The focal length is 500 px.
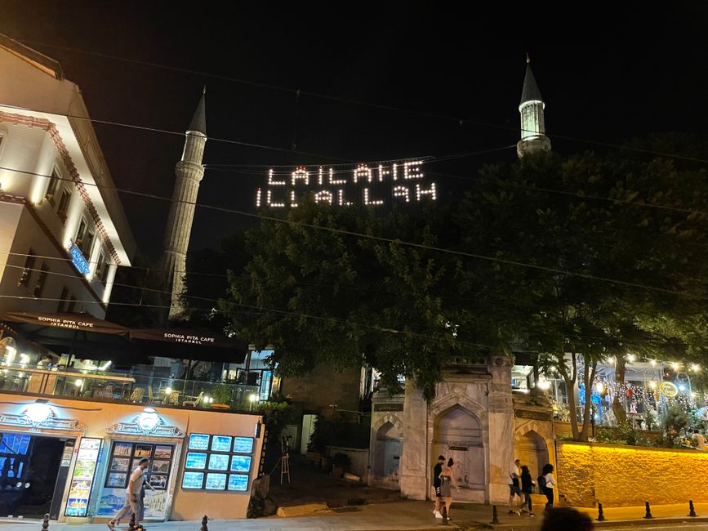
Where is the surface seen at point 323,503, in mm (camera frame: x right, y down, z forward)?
(-999, 7871, 16438)

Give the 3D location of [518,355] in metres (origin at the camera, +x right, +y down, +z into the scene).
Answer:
(8.57, 4.71, 25.97)

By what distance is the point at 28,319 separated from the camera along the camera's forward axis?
15.2 metres

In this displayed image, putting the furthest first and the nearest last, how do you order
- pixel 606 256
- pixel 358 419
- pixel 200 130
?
pixel 200 130 > pixel 358 419 > pixel 606 256

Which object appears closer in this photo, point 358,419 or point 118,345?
point 118,345

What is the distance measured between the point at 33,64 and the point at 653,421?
31.3 meters

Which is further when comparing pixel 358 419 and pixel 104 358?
pixel 358 419

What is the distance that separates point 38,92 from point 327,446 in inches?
745

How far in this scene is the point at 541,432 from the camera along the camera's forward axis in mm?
19875

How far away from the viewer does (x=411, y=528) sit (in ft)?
43.6

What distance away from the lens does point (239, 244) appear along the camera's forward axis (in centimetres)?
3397

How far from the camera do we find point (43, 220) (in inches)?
743

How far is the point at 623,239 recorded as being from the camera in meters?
17.3

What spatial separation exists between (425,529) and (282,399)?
1553 centimetres

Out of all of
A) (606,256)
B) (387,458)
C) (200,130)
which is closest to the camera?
(606,256)

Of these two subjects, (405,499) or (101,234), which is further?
(101,234)

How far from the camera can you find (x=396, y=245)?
725 inches

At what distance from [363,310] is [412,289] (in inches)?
86.4

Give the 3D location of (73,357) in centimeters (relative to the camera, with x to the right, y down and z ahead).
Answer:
(-1173, 384, 2077)

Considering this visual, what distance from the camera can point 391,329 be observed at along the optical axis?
18.1m

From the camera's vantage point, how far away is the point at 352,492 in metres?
19.1

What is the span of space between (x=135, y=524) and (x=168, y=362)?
26446 mm

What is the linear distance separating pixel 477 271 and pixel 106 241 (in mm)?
21979
